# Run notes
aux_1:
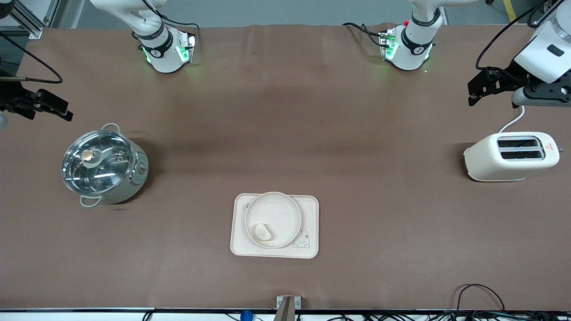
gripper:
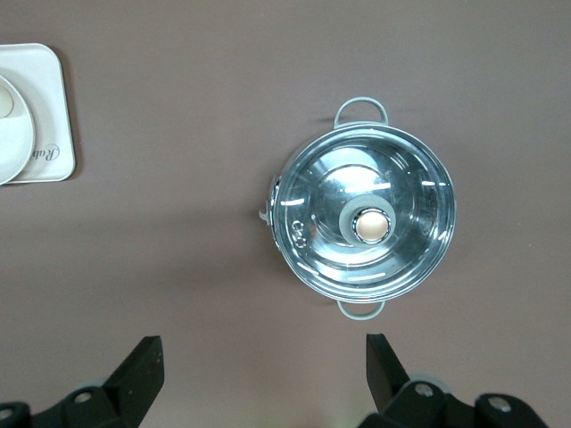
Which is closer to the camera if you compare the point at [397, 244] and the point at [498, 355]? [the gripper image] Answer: The point at [397, 244].
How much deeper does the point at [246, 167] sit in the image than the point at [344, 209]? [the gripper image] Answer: About 15.3 centimeters.
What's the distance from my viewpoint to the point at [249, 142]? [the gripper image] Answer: About 57.5 centimeters.
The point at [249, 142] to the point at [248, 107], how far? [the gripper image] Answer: About 5.6 centimeters.
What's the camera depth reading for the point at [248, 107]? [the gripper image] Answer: About 56.6 centimeters.
